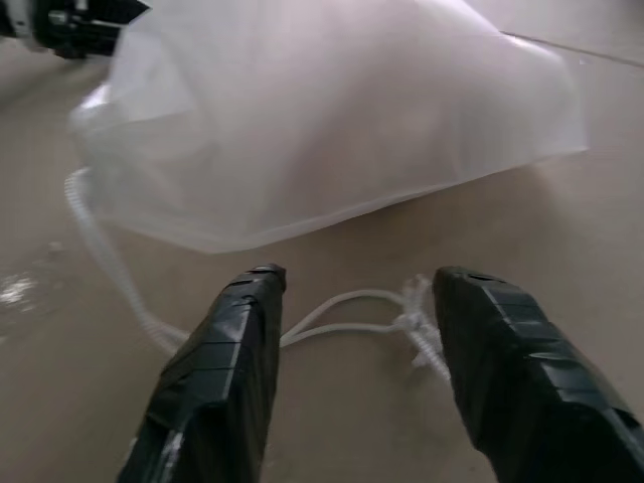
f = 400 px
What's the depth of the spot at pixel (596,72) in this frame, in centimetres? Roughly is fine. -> about 24 centimetres
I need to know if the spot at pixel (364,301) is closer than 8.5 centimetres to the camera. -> nope
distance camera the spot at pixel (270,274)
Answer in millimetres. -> about 90 millimetres
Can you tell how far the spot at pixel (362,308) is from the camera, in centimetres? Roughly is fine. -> about 17 centimetres
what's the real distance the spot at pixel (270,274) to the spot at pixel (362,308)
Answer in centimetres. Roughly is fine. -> about 8 centimetres
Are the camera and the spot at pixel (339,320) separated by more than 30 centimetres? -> nope
